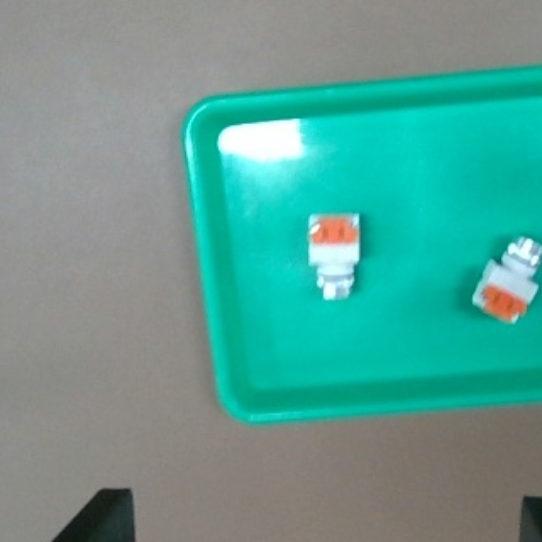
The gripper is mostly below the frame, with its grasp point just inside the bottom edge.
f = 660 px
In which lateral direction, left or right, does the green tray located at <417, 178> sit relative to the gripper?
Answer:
right
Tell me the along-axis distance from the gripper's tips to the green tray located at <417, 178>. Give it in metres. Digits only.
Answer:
0.353
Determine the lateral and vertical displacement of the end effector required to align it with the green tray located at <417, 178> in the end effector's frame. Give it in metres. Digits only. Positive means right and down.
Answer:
(0.047, -0.115)
